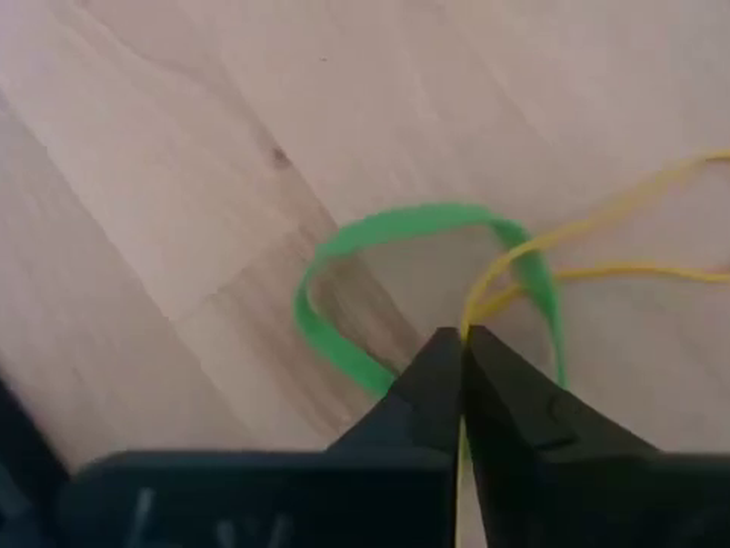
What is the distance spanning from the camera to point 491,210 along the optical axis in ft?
0.34

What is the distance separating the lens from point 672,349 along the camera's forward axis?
9.7 centimetres

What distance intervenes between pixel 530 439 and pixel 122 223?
10.3 centimetres

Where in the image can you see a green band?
(367, 236)

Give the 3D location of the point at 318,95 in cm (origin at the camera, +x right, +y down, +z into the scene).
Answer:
(-1.0, -3.9, 10.8)

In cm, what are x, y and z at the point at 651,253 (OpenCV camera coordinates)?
(5.9, -0.4, 9.6)

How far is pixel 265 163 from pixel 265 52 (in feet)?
0.08

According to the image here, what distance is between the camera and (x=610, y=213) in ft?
0.32

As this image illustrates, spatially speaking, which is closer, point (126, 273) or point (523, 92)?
point (523, 92)

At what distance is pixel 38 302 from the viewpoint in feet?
0.41

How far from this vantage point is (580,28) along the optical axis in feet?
0.32

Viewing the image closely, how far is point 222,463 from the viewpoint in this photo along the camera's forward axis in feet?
0.12

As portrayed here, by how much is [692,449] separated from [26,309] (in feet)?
0.51

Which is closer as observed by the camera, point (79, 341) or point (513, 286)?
point (513, 286)

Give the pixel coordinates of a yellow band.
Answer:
(701, 229)

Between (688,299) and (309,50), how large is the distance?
3.77 inches

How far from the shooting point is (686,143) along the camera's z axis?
9.4cm

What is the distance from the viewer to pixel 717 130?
9.2 centimetres
